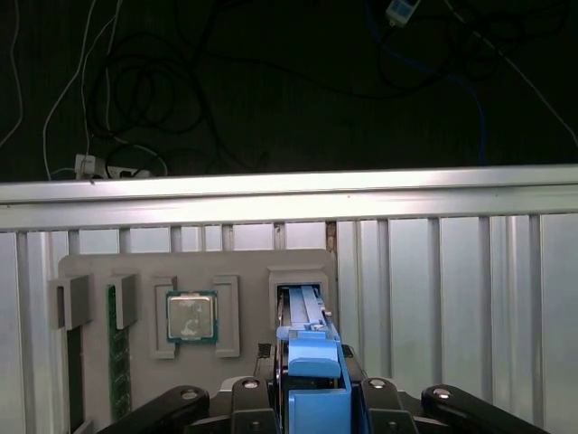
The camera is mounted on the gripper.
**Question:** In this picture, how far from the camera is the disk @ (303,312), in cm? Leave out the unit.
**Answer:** 18.0

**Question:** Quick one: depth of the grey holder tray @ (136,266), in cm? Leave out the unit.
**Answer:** 26.5

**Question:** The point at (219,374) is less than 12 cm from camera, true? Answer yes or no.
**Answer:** No

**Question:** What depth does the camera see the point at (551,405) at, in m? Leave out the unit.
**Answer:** 0.280

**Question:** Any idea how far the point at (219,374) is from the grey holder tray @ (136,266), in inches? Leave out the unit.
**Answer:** 4.0

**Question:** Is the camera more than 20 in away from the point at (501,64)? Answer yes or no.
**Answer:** Yes

